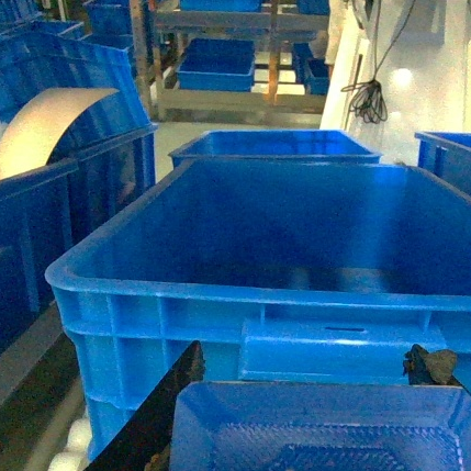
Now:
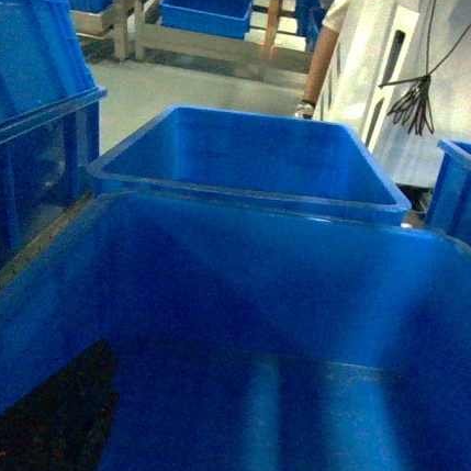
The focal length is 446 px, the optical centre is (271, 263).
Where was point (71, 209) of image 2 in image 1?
hidden
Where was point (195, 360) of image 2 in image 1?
[251, 272]
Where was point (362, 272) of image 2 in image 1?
[356, 196]
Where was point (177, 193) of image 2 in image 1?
[231, 159]
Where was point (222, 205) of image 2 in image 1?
[260, 162]
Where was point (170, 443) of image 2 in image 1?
hidden
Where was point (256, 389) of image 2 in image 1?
[294, 282]
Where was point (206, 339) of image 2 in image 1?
[257, 260]
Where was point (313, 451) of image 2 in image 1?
hidden
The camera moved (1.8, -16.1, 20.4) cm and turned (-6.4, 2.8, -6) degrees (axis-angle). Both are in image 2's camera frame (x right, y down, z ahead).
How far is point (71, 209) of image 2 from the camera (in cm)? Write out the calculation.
Same point in image 1: hidden, so can't triangulate
Estimated depth ≈ 71.6 cm
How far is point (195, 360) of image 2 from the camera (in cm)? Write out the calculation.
Same point in image 1: (251, 272)
Lens distortion: small
Corrected for the turn = (251, 272) rotated by (6.4, -2.8, 6) degrees = (231, 219)
Disparity in y = 219 - 360 = -141 px
Pixels from centre = 219 - 263 = -44 px
Depth = (focal length · move down - pixels from centre · move ahead) / disparity = (446 · (-16.1) - (-44) · 20.4) / (-141) = (-7180.6 - (-897.6)) / (-141) = -6283 / (-141) = 44.6 cm
